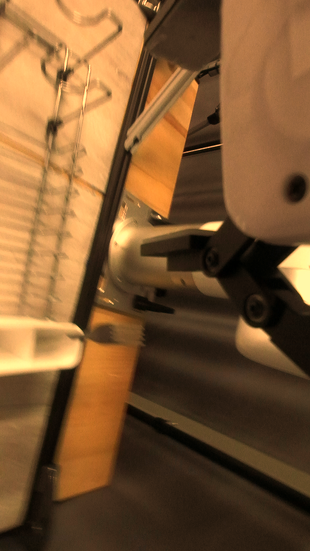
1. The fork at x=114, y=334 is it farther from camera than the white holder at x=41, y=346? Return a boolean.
true
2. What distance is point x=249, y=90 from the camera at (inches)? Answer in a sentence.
Relative to the camera, point x=249, y=90 sits at a depth of 2.9 inches.
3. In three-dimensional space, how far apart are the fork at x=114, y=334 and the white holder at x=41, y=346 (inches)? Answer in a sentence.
The distance of the fork at x=114, y=334 from the white holder at x=41, y=346 is about 7.6 inches.
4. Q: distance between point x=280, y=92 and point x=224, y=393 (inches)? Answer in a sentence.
Between point x=280, y=92 and point x=224, y=393, the distance is 26.5 inches.
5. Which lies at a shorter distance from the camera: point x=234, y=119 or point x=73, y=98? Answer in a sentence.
From the camera's viewpoint, the closer of point x=234, y=119 and point x=73, y=98 is point x=234, y=119.
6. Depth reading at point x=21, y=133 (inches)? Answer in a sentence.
From the viewpoint of this photo, point x=21, y=133 is 14.9 inches away.
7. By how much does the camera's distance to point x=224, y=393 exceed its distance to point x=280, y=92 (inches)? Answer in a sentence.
The range offset of point x=224, y=393 beyond point x=280, y=92 is 23.5 inches.
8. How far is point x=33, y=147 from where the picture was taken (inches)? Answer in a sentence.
The range from the camera to point x=33, y=147 is 15.3 inches.
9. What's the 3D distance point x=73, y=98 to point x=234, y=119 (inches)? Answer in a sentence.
Between point x=73, y=98 and point x=234, y=119, the distance is 16.7 inches.
